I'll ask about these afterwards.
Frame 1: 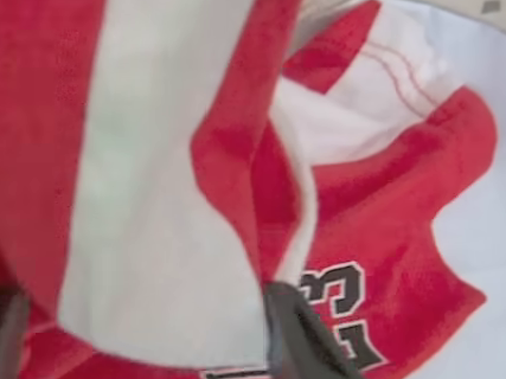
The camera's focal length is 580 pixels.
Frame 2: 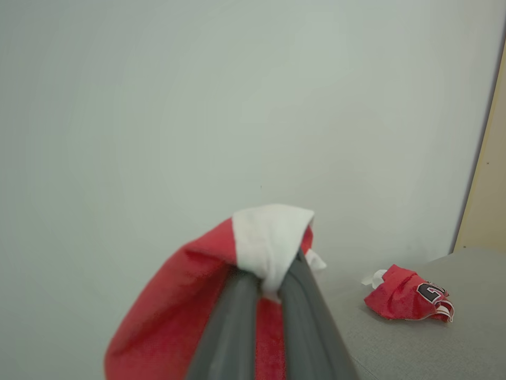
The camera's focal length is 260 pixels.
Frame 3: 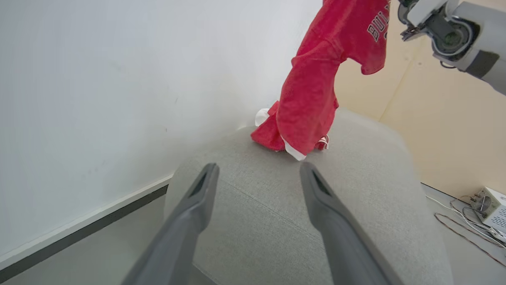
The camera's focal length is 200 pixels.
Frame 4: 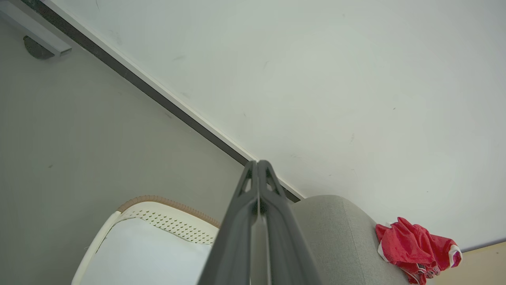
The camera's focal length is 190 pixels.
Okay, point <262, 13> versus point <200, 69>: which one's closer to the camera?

point <262, 13>

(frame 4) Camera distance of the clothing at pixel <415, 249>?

50.0 cm

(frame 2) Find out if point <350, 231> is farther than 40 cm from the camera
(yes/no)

yes

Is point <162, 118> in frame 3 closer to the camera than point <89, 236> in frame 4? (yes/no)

no

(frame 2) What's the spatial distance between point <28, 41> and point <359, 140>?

85.9 cm

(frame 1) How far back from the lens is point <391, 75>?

18.6 cm

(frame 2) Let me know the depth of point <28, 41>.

43.8 cm

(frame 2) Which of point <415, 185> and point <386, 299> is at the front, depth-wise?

point <386, 299>

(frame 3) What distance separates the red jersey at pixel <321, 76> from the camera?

33.0 cm

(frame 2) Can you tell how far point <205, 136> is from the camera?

61.5 cm

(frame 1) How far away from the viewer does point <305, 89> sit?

17.2 cm

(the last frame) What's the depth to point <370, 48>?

53.9 cm

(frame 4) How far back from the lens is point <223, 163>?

79.6 cm

